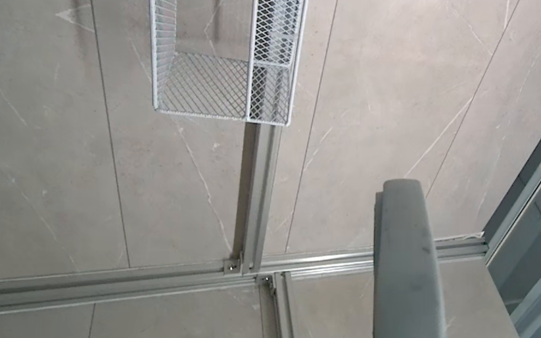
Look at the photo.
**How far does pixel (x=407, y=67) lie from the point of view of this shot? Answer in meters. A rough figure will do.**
0.60m

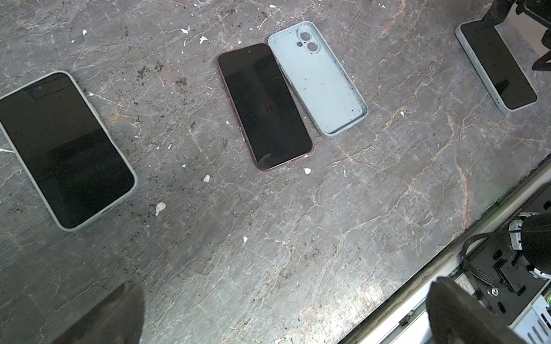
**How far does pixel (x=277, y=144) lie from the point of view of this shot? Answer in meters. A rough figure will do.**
0.33m

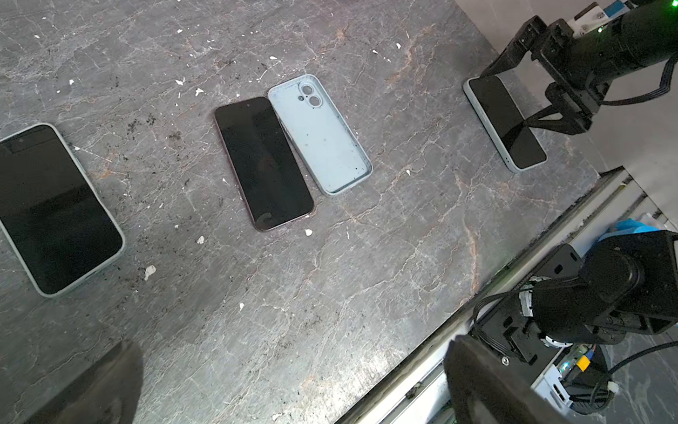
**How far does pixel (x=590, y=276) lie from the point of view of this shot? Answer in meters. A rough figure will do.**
0.33m

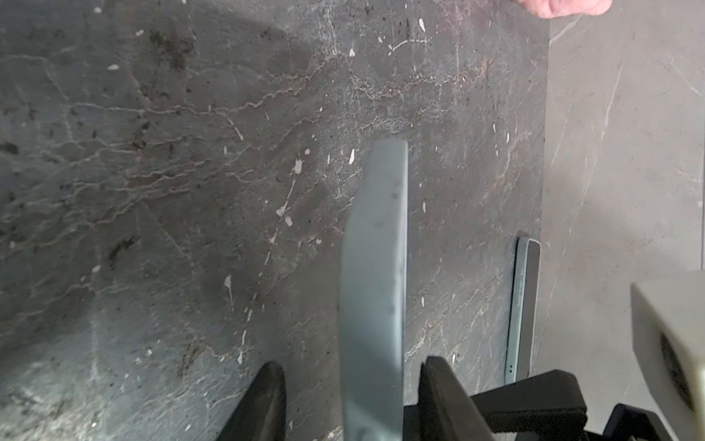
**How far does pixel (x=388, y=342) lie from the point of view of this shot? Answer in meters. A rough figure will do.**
0.07m

